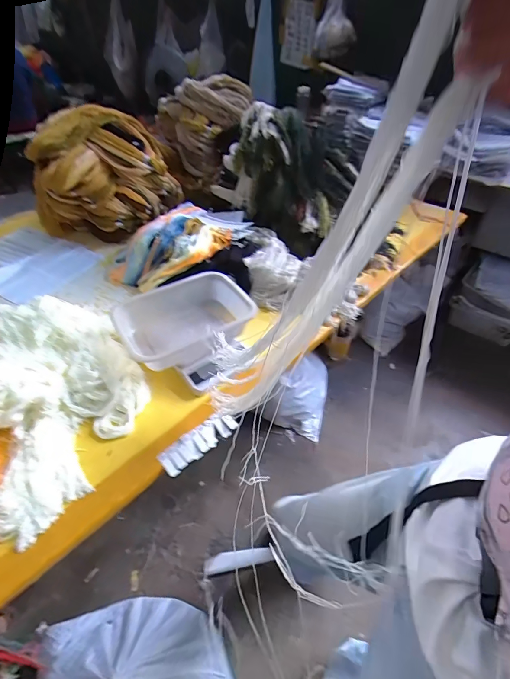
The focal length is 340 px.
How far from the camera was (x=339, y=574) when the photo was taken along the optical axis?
404 millimetres

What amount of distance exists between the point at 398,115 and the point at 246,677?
1.229 metres

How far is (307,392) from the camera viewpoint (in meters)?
1.396

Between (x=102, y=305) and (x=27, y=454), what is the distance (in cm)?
44.8

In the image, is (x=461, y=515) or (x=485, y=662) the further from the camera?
(x=461, y=515)

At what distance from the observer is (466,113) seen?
0.235 m

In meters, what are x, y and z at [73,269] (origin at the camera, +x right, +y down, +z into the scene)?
(-0.575, -0.222, 1.092)

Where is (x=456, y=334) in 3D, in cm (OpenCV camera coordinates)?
(108.7, -2.9, 186.1)

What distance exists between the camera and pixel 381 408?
5.012 ft

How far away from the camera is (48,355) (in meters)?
0.715

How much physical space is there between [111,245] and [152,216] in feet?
0.551

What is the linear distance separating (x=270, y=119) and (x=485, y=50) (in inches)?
44.24

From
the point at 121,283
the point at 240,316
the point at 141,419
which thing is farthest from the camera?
the point at 121,283

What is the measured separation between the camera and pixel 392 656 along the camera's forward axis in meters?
0.362

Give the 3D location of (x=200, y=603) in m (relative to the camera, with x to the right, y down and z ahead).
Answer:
(-0.159, 0.765, 0.997)

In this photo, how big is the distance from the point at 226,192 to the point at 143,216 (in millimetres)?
289

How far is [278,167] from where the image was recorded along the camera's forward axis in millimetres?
1088

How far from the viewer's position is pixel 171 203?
3.963ft

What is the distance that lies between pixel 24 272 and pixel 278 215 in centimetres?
80.8

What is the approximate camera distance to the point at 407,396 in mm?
1585

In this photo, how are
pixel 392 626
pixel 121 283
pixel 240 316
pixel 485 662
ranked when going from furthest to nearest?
pixel 121 283 > pixel 240 316 > pixel 392 626 > pixel 485 662

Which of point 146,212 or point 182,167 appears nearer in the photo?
point 146,212
